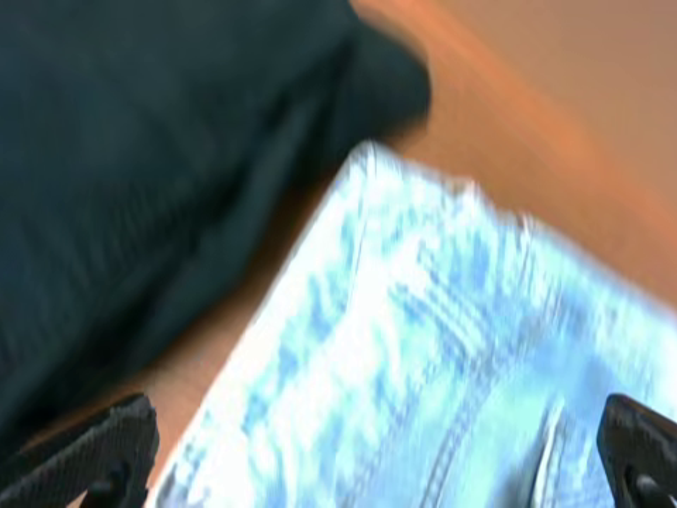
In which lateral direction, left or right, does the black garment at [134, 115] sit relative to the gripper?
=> left
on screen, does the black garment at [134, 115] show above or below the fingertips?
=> above
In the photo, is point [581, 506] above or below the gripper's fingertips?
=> below
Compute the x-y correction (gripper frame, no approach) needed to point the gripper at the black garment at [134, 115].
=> 8.2 centimetres left, 4.7 centimetres up
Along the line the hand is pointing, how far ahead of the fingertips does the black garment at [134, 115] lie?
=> 8.7 centimetres
